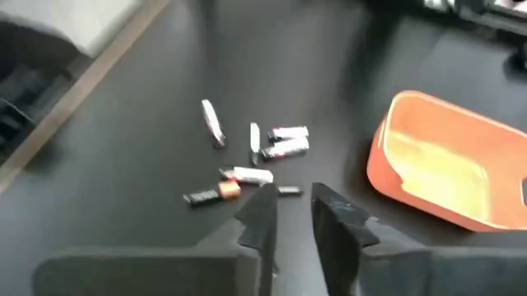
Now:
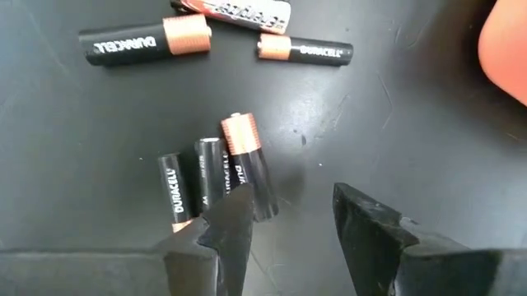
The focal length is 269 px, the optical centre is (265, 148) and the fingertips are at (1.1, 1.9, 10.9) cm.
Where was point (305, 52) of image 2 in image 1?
[282, 191]
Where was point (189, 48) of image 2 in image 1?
[231, 195]
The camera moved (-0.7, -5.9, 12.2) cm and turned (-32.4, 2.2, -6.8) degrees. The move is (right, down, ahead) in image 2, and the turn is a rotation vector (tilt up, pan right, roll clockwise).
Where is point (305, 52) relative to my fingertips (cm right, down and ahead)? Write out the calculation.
Match in image 1: (282, 191)
Lens distortion: small
With the camera's turn undone = (282, 191) rotated by (32.4, -2.2, 6.8) degrees = (276, 34)
Shift in x = 276 - 305 = -29 px
Pixels from centre = 276 - 265 = 11 px
Depth = (focal length * move right - pixels from centre * move ahead) / shift = (269 * (-0.7) - 11 * 12.2) / (-29) = (-188.3 - 134.2) / (-29) = -322.5 / (-29) = 11.1 cm
Right of the camera = (x - centre x) * depth / focal length = (305 - 265) * 11.1 / 269 = 1.7 cm
Down from the camera = (y - centre y) * depth / focal length = (52 - 148) * 11.1 / 269 = -4.0 cm
From the fingertips = (right, down, depth) - fingertips = (1.7, -4.0, 11.1) - (1.1, 1.9, 10.9) = (0.6, -5.9, 0.2) cm
Would the fingertips close on that exact spot? no
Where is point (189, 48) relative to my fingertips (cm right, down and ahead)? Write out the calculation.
Match in image 1: (231, 195)
Lens distortion: small, but the point shifts too little to triangulate reliably
Estimated depth: about 10.7 cm
Right of the camera = (x - centre x) * depth / focal length = (189 - 265) * 10.7 / 269 = -3.0 cm
Down from the camera = (y - centre y) * depth / focal length = (48 - 148) * 10.7 / 269 = -4.0 cm
From the fingertips = (right, down, depth) - fingertips = (-3.0, -4.0, 10.7) - (1.1, 1.9, 10.9) = (-4.1, -5.9, -0.2) cm
Would the fingertips close on that exact spot? no
